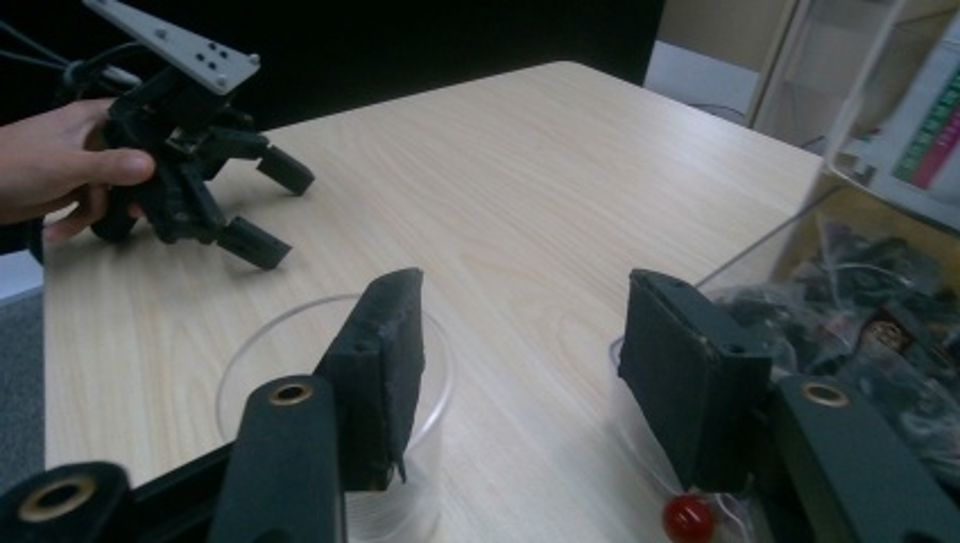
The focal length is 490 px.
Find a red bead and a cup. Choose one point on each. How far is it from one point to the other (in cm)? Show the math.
Red bead: at (689, 516), depth ~ 17.0 cm
Cup: at (390, 514), depth ~ 16.4 cm
Gap in the image plane ~ 10.3 cm
Depth gap = 17.0 - 16.4 = 0.6 cm
Straight-line distance = sqrt(gap in the image plane**2 + depth gap**2) = sqrt(10.3**2 + 0.6**2) = 10.3 cm
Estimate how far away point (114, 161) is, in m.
0.271
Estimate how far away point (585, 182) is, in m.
0.411
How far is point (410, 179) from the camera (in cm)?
41.3
